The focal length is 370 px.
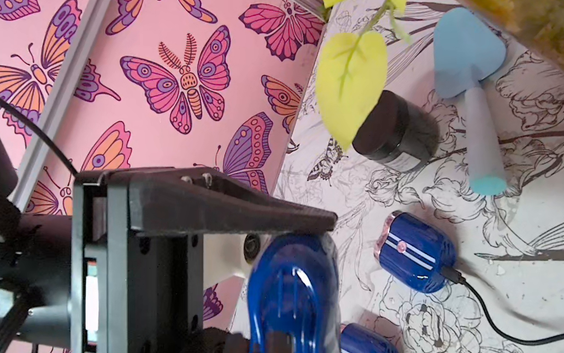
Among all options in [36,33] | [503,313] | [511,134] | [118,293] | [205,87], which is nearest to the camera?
[118,293]

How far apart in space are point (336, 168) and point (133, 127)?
0.375 meters

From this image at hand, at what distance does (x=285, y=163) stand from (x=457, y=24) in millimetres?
358

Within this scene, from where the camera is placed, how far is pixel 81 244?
14.3 centimetres

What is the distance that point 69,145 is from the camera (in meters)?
0.607

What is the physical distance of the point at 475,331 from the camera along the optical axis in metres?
0.312

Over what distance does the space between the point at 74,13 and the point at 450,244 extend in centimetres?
64.4

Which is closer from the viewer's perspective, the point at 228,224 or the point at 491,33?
the point at 228,224

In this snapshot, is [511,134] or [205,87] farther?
[205,87]

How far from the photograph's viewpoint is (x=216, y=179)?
175 millimetres

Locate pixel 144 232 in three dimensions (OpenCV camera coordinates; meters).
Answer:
(-0.053, 0.020, 0.139)

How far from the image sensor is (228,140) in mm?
732

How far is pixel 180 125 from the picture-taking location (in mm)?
688

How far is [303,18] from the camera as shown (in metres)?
0.785

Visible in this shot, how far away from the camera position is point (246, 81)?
0.740 m

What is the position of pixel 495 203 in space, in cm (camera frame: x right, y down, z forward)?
(17.8, 2.0, 32.7)

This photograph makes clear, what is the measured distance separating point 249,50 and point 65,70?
0.343 m

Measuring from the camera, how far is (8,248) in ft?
0.538

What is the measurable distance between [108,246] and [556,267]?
293 mm

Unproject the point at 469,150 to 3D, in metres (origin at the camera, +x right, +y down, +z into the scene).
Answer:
(0.158, -0.022, 0.328)

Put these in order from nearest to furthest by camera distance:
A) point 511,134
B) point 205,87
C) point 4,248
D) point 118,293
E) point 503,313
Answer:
point 118,293 → point 4,248 → point 503,313 → point 511,134 → point 205,87

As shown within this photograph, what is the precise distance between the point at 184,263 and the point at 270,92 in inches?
24.42

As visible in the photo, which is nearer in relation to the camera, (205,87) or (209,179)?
(209,179)
